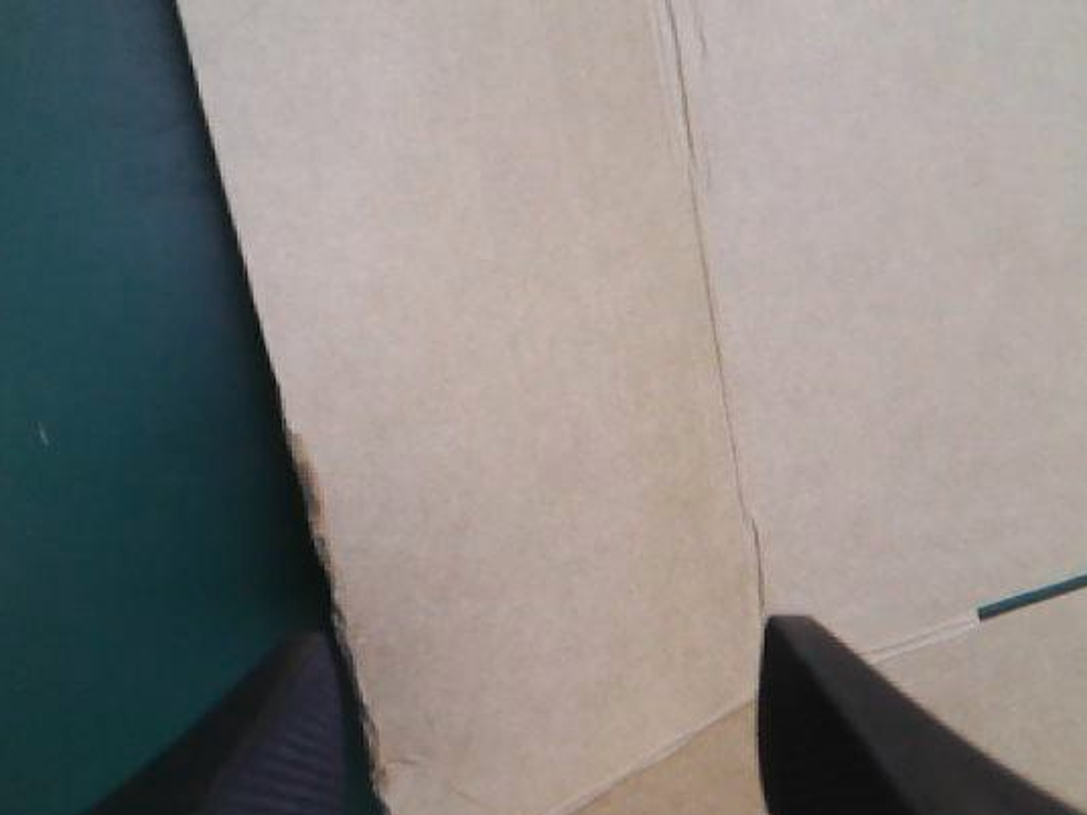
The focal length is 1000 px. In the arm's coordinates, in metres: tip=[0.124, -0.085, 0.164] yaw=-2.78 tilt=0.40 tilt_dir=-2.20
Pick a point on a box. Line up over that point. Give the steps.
Box: at (508, 305)
Where the gripper would land: (401, 538)
Error right in the image ≈ 0.026 m
Error up in the image ≈ 0.045 m
Image right, in the arm's axes = (cos(yaw), sin(yaw)) = (cos(-2.78), sin(-2.78)) = (-0.935, -0.354)
Image up, in the arm's axes = (-sin(yaw), cos(yaw)) = (0.354, -0.935)
Move = error right × image right + error up × image up = 0.026 × (-0.935, -0.354) + 0.045 × (0.354, -0.935) = (-0.008, -0.051) m
Target = tip + move = (0.124, -0.085) + (-0.008, -0.051) = (0.116, -0.136) m
Distance to move = √((-0.008)² + (-0.051)²) = 0.052 m
Already lined up (within 0.02 m)? 0.052 ≥ 0.02, so no
